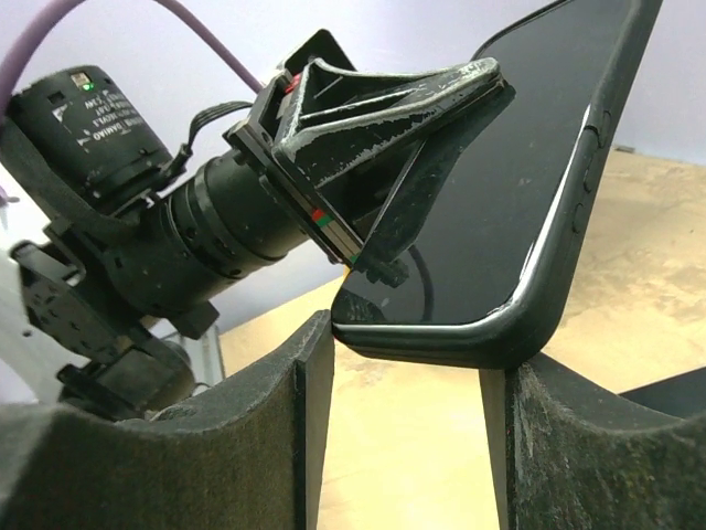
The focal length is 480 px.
Compute the distance along the gripper's forward axis from the finger tips to the matte black rubbery case at <589, 166>.
About 0.3 in
Looking at the gripper, is the slim black glossy-screened phone at <493, 193> off to its left or its right?
Right
Do I correct left or right to get aligned with the matte black rubbery case at <589, 166>?
Right
How far should I advance the hand so its fingertips are level with the slim black glossy-screened phone at <493, 193>?
About 0.5 in
